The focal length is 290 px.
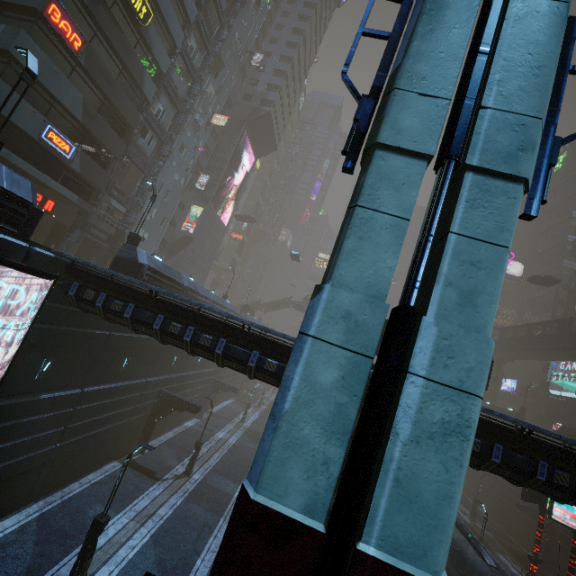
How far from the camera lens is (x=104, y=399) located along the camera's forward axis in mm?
17375

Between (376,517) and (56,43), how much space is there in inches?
1070

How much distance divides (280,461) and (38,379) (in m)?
14.6

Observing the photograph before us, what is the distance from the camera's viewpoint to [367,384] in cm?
1249

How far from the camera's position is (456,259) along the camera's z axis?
3434mm

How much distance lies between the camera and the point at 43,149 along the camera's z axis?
18.8 m

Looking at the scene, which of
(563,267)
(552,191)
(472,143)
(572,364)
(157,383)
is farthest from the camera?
(552,191)

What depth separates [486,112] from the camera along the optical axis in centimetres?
378

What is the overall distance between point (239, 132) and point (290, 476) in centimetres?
5064

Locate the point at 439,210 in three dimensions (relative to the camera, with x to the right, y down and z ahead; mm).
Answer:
(1804, -926, 3426)

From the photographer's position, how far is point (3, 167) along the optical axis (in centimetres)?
965

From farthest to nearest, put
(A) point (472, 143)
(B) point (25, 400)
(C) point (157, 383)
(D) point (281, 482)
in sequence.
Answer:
(C) point (157, 383)
(B) point (25, 400)
(A) point (472, 143)
(D) point (281, 482)

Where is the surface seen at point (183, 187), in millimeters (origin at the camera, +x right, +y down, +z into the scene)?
(-13994, -13393, 38438)

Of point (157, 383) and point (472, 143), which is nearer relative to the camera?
point (472, 143)

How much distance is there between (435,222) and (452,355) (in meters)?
1.53

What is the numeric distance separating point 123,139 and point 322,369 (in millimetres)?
30565

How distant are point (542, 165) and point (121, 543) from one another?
21.0 meters

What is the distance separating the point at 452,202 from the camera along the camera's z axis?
12.4 ft

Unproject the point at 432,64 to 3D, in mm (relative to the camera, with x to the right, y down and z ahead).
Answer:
(2014, -3118, 4016)

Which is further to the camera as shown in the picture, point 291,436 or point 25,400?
point 25,400

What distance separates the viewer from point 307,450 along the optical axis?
3.07 m

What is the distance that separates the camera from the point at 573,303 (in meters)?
51.0

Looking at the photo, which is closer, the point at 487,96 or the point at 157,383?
the point at 487,96
